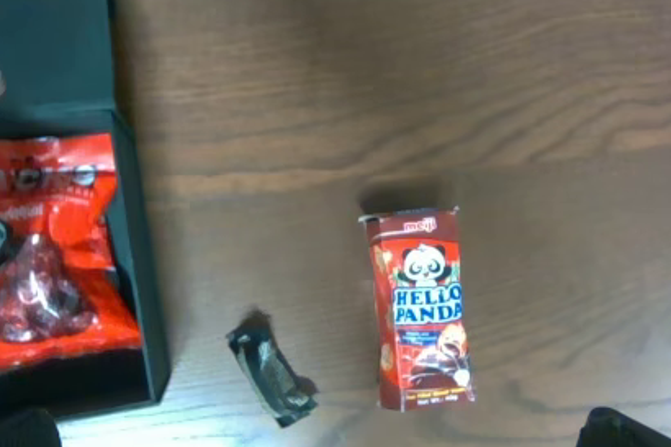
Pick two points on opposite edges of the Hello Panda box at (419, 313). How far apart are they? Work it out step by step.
True size ≈ 14.0 cm
Edges: (408, 212), (429, 404)
Size in pixels = √((429 − 408)² + (404 − 212)²) = 193 px
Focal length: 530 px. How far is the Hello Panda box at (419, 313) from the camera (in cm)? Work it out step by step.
Distance from the camera = focal length × true size / size in pixels = 530 × 14.0 / 193 = 38.4 cm
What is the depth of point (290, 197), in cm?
41.2
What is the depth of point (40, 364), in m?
0.375
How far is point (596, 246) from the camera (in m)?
0.459
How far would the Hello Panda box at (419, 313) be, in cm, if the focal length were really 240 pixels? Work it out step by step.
Distance from the camera = focal length × true size / size in pixels = 240 × 14.0 / 193 = 17.4 cm
